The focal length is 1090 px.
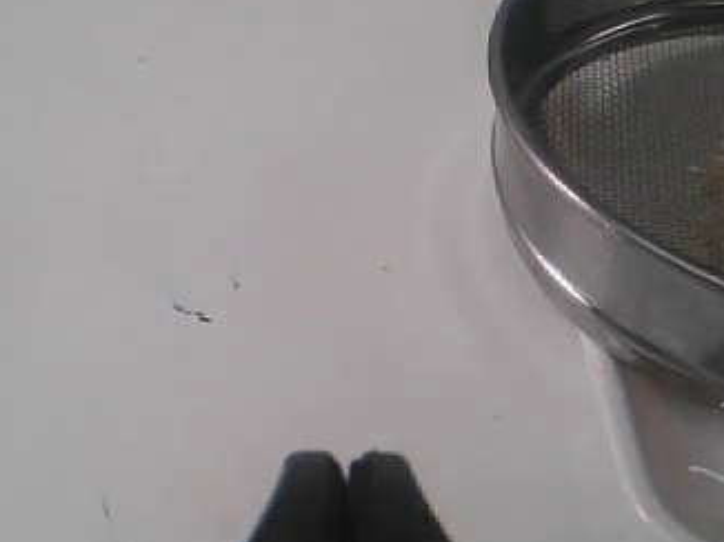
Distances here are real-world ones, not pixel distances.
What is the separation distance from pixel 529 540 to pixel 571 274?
0.070m

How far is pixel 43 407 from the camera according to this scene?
11.79 inches

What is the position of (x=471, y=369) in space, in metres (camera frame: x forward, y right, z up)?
(0.303, 0.030, -0.027)

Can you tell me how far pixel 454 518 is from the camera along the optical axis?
269 millimetres

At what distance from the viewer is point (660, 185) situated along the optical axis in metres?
0.336

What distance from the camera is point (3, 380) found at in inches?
12.07

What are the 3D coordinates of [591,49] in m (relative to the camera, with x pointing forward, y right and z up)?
(0.377, 0.079, 0.076)

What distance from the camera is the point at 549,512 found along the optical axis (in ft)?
0.884

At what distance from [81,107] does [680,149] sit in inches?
8.42

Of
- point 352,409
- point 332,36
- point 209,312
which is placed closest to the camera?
point 352,409

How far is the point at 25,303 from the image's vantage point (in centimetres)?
32.9

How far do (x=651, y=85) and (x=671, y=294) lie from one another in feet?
0.440

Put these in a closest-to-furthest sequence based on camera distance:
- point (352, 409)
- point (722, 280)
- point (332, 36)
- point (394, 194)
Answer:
point (722, 280) < point (352, 409) < point (394, 194) < point (332, 36)

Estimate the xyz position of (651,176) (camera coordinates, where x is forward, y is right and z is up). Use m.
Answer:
(0.339, 0.089, 0.029)

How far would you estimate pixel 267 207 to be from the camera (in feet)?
1.174

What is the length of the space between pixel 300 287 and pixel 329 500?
22.7cm

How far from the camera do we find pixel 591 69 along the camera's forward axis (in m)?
0.374

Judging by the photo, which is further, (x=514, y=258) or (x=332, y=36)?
(x=332, y=36)

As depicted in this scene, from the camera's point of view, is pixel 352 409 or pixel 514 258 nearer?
pixel 352 409

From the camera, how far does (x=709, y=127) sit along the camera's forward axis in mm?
356

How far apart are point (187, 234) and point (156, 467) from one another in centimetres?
9.1

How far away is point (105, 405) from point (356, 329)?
2.89 inches

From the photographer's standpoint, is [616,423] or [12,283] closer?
[616,423]
